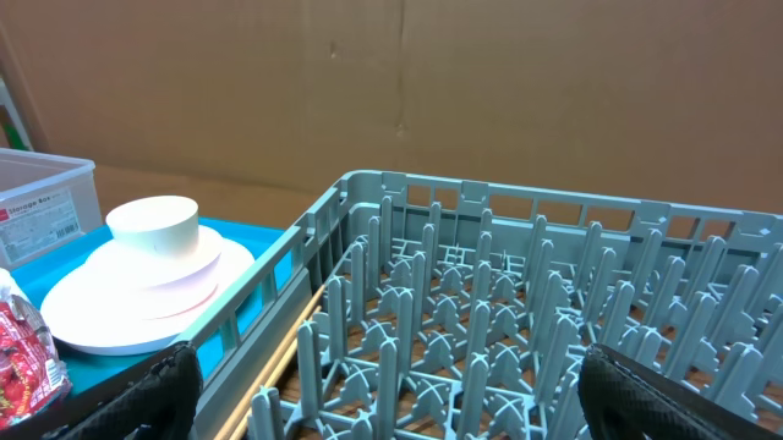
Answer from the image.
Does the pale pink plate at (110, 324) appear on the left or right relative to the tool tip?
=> left
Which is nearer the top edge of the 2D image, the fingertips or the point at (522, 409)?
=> the fingertips
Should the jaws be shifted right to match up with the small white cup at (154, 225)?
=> no
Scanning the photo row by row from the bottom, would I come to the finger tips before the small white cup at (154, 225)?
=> yes
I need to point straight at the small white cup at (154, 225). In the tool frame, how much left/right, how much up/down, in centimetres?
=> left 20.7 centimetres, down 7.8 centimetres
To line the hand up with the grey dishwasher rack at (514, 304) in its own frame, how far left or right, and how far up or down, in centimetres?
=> right 12.4 centimetres, down 17.2 centimetres
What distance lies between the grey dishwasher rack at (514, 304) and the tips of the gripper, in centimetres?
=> 33.1 centimetres
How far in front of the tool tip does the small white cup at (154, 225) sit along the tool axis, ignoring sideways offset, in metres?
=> 0.239 metres
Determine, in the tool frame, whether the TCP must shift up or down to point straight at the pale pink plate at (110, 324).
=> down
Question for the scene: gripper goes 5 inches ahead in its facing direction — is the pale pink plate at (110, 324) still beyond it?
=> yes
